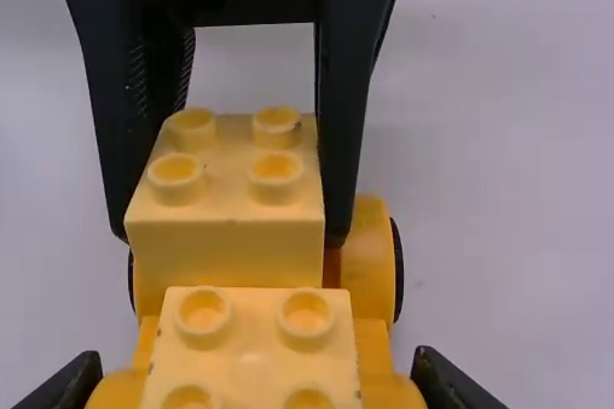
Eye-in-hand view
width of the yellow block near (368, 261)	1.1 cm
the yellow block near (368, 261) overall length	2.7 cm
